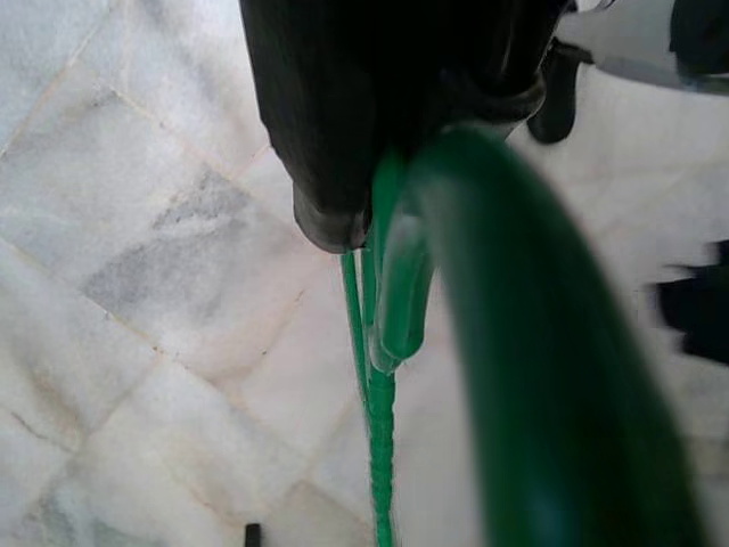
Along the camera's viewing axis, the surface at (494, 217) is 7 centimetres out.
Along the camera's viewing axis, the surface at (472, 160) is 8 centimetres out.
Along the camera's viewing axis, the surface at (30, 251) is 60 centimetres out.
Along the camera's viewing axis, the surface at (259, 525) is 67 centimetres out.
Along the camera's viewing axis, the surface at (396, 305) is 8 centimetres out.
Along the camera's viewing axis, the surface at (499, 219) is 7 centimetres out.
